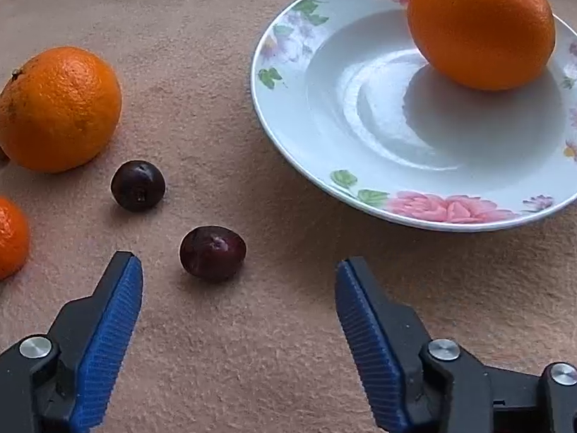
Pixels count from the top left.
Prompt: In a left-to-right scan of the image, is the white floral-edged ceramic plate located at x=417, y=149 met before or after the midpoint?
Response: After

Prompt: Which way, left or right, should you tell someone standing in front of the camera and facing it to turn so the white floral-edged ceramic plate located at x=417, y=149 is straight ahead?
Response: Left

